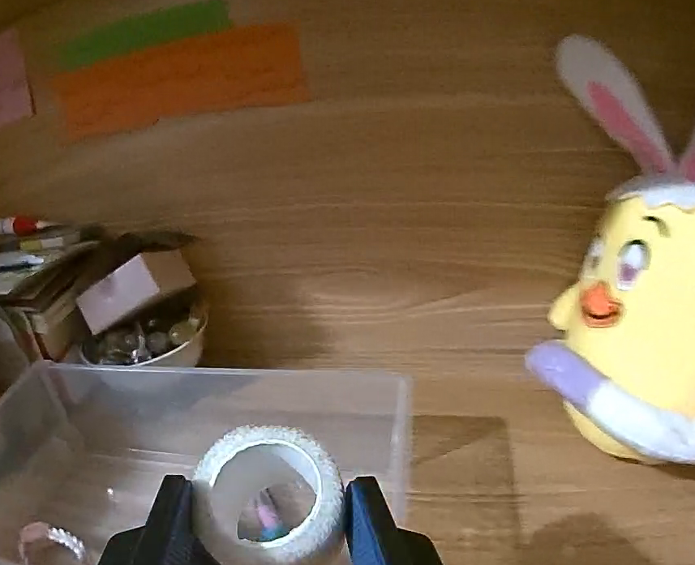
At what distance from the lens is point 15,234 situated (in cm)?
40.0

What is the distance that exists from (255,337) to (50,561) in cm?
25.9

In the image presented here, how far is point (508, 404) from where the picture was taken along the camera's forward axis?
362mm

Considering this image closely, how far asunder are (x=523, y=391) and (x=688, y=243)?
0.607 ft

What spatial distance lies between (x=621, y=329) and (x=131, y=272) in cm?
33.3

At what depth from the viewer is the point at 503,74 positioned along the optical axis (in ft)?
1.085

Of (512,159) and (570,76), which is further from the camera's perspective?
(512,159)

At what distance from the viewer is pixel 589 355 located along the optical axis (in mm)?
277

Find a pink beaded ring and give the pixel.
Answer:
(48, 534)

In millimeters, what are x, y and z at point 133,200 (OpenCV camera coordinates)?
(-179, -75, 398)

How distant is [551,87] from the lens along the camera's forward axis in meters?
0.328

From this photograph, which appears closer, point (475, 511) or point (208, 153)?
point (475, 511)

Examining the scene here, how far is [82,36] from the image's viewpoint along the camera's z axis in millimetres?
339

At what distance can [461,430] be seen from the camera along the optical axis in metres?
0.339

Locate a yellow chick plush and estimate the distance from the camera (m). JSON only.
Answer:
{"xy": [672, 333], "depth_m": 0.234}

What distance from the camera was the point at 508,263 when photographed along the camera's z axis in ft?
1.279

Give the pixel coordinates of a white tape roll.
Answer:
(271,503)

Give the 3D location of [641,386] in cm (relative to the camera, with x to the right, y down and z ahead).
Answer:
(16.6, 4.9, 24.1)

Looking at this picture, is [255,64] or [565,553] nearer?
[565,553]

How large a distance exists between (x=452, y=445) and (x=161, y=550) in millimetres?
279
